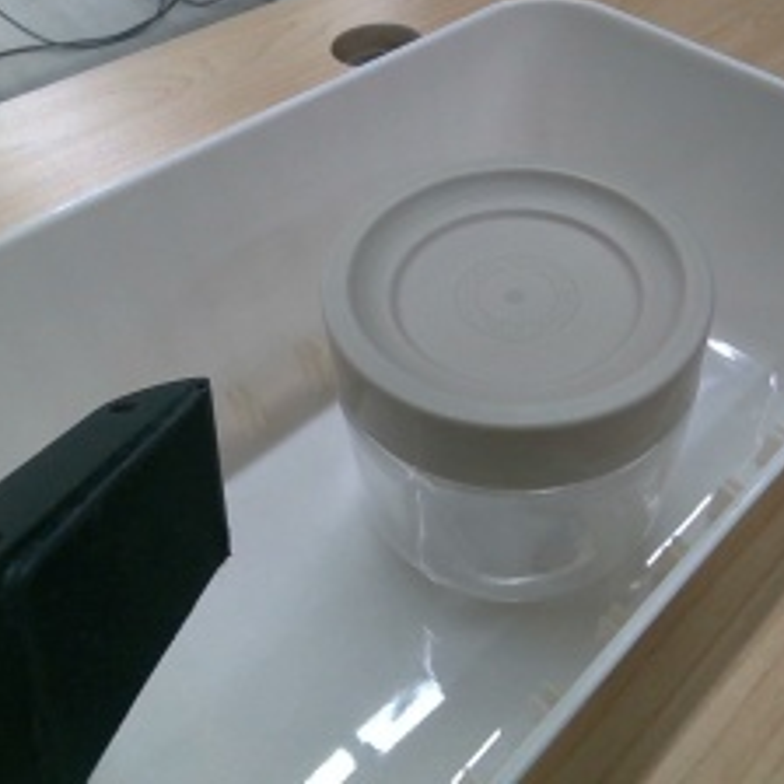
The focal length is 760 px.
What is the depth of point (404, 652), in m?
0.20
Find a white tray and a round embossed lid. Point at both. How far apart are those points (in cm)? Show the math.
White tray: pixel (341, 673), depth ≈ 19.2 cm
Round embossed lid: pixel (523, 292), depth ≈ 15.9 cm
Offset in the image plane ≈ 10.4 cm
Depth offset = 19.2 − 15.9 = 3.3 cm
Straight-line distance = √(offset in the image plane² + depth offset²) = √(10.4² + 3.3²) = 10.9 cm
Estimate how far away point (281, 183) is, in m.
0.20
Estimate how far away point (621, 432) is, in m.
0.14
